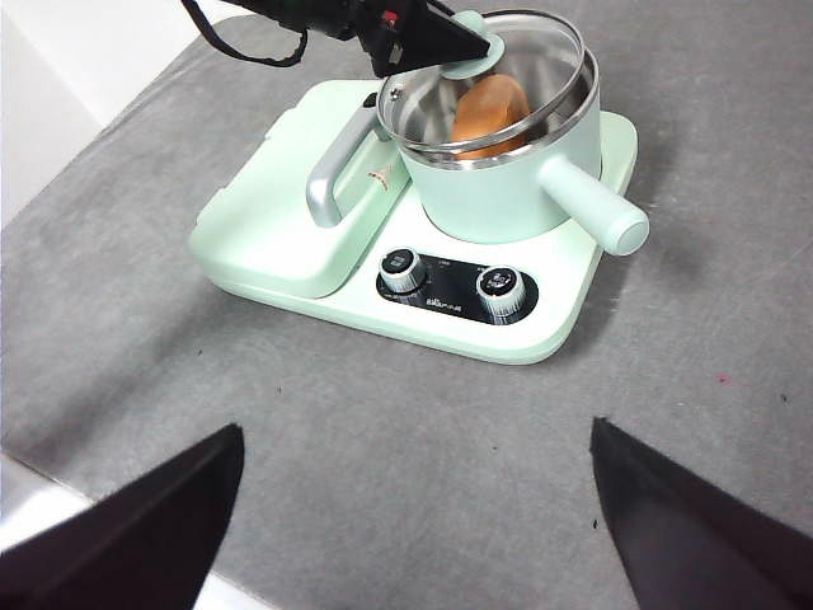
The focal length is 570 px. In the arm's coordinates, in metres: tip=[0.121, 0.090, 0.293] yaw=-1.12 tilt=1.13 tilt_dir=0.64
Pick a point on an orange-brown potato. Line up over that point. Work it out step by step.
Orange-brown potato: pixel (492, 111)
Where the gripper would land: below the image
Error right in the image ≈ 0.010 m
Error up in the image ≈ 0.326 m
Image right, in the arm's axes = (cos(yaw), sin(yaw)) = (cos(-1.12), sin(-1.12)) = (0.436, -0.900)
Image up, in the arm's axes = (-sin(yaw), cos(yaw)) = (0.900, 0.436)
Move = error right × image right + error up × image up = 0.010 × (0.436, -0.900) + 0.326 × (0.900, 0.436) = (0.298, 0.133) m
Target = tip + move = (0.121, 0.090) + (0.298, 0.133) = (0.419, 0.223) m
Length of the move = √(0.298² + 0.133²) = 0.326 m
Lined up before the move (within 0.02 m)? 0.326 ≥ 0.02, so no
